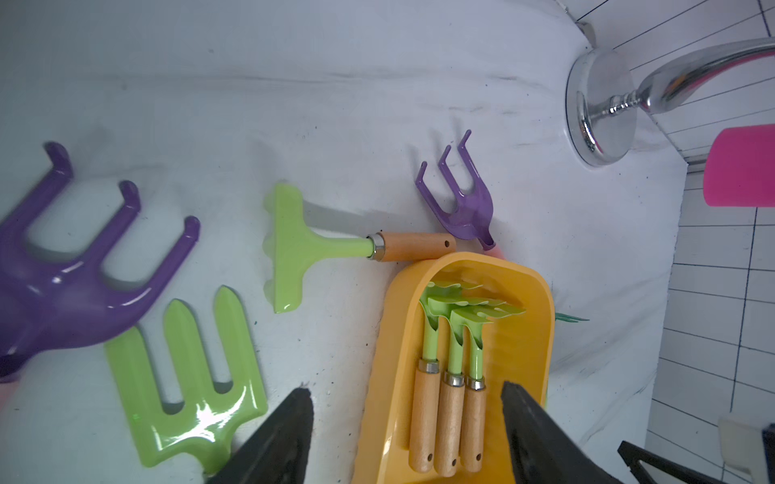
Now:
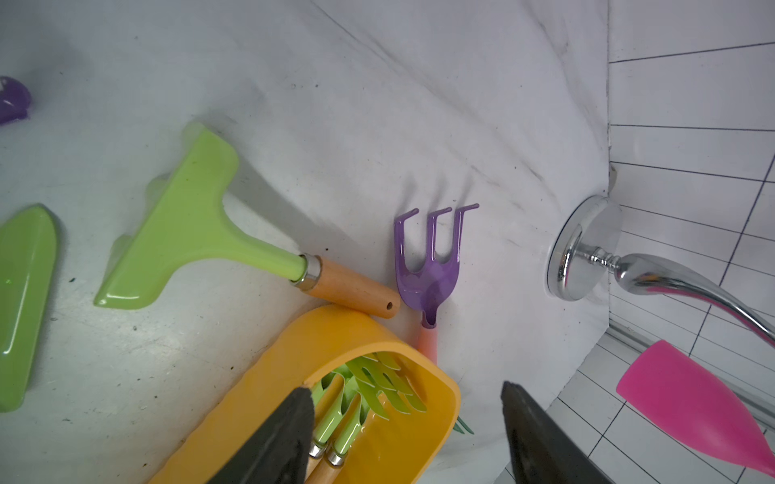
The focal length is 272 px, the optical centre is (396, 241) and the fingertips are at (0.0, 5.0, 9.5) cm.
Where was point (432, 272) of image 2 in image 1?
[468, 205]
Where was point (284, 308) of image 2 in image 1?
[377, 286]
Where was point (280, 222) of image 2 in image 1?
[342, 227]
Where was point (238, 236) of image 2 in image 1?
[324, 239]
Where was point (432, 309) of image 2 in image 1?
[484, 233]
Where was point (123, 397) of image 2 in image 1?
[315, 389]
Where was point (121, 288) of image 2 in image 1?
[282, 301]
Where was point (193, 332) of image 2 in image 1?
[331, 328]
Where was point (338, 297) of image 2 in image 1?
[404, 252]
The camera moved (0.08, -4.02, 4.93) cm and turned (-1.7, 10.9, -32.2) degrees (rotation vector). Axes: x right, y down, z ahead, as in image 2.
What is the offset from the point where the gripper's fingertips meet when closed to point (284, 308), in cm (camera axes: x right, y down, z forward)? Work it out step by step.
In image 1: (377, 286)
Lens distortion: small
Without the rotation = (377, 286) rotated by (1.7, -10.9, 32.2) degrees = (307, 248)
Parallax in y = 248 - 308 = -60 px
Pixels from centre = 248 - 241 = 7 px
Depth = (focal length × move down - pixels from centre × move ahead) / parallax = (272 × (-4.02) - 7 × 4.93) / (-60) = (-1093.44 - 34.51) / (-60) = -1127.95 / (-60) = 18.8 cm
Right of the camera ≈ -7.8 cm
Down from the camera ≈ 4.3 cm
From the fingertips = (right, down, depth) - fingertips = (-7.8, 4.3, 18.8) - (0.0, 5.0, 9.5) = (-7.8, -0.7, 9.3) cm
Would the fingertips close on that exact spot? no
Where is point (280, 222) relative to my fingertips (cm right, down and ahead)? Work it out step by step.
In image 1: (342, 227)
Lens distortion: small
Without the rotation = (342, 227) rotated by (1.7, -10.9, 32.2) degrees = (307, 175)
Parallax in y = 175 - 222 = -47 px
Pixels from centre = 175 - 241 = -66 px
Depth = (focal length × move down - pixels from centre × move ahead) / parallax = (272 × (-4.02) - (-66) × 4.93) / (-47) = (-1093.44 - (-325.38)) / (-47) = -768.06 / (-47) = 16.3 cm
Right of the camera = (x - centre x) × depth / focal length = (280 - 396) × 16.3 / 272 = -7.0 cm
Down from the camera = (y - centre y) × depth / focal length = (222 - 241) × 16.3 / 272 = -1.1 cm
From the fingertips = (right, down, depth) - fingertips = (-7.0, -1.1, 16.3) - (0.0, 5.0, 9.5) = (-7.0, -6.1, 6.8) cm
Would the fingertips close on that exact spot? no
